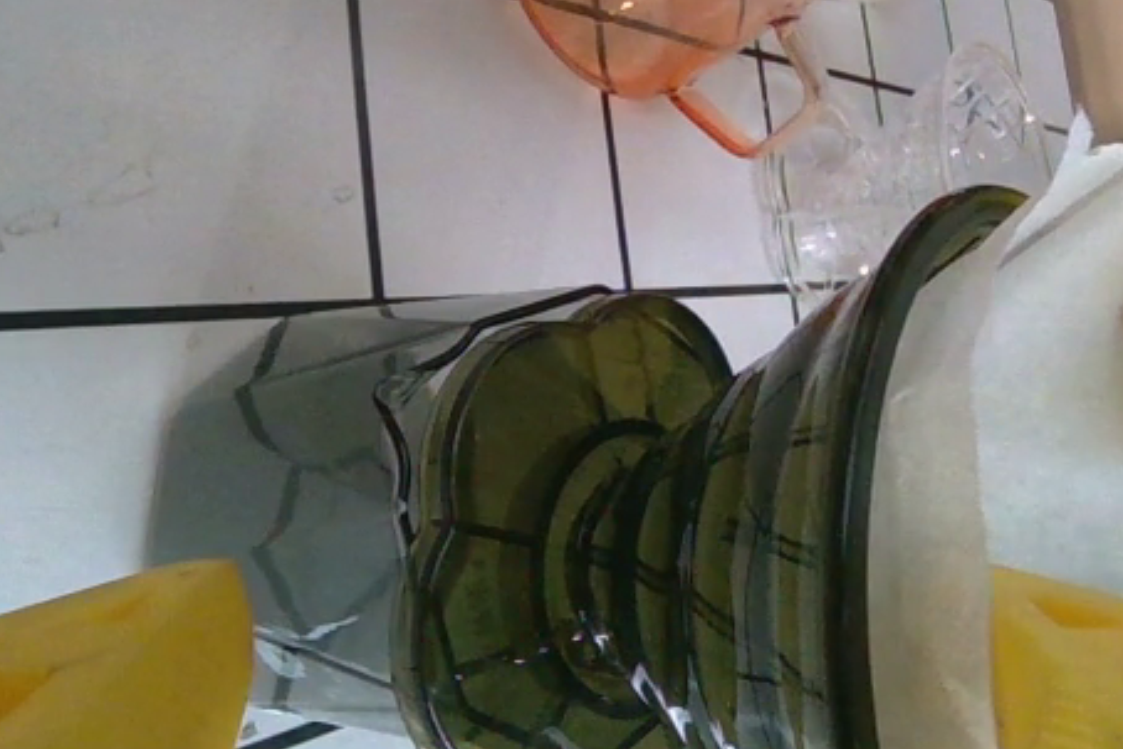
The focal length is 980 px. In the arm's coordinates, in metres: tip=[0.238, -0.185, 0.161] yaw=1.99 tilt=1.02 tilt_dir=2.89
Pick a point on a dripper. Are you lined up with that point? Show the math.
Dripper: at (777, 572)
Going straight down, the gripper lands at: (49, 561)
Gap right in the picture ≈ 0.016 m
Gap up in the picture ≈ 0.003 m
Picture right, in the arm's axes = (cos(yaw), sin(yaw)) = (cos(1.99), sin(1.99)) = (-0.407, 0.913)
Picture up, in the arm's axes = (-sin(yaw), cos(yaw)) = (-0.913, -0.407)
Move = gap right × picture right + gap up × picture up = 0.016 × (-0.407, 0.913) + 0.003 × (-0.913, -0.407) = (-0.009, 0.013) m
New position = tip + move = (0.238, -0.185) + (-0.009, 0.013) = (0.229, -0.172) m
Length of the move = √((-0.009)² + 0.013²) = 0.016 m
Lined up (within 0.02 m)? 0.016 < 0.02, so yes
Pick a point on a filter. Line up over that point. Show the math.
Filter: at (1099, 396)
Going straight down, the gripper lands at: (49, 561)
Gap right in the picture ≈ 0.067 m
Gap up in the picture ≈ 0.024 m
Picture right, in the arm's axes = (cos(yaw), sin(yaw)) = (cos(1.99), sin(1.99)) = (-0.407, 0.913)
Picture up, in the arm's axes = (-sin(yaw), cos(yaw)) = (-0.913, -0.407)
Move = gap right × picture right + gap up × picture up = 0.067 × (-0.407, 0.913) + 0.024 × (-0.913, -0.407) = (-0.049, 0.051) m
New position = tip + move = (0.238, -0.185) + (-0.049, 0.051) = (0.189, -0.134) m
Length of the move = √((-0.049)² + 0.051²) = 0.071 m
Already lined up (within 0.02 m)? 0.071 ≥ 0.02, so no
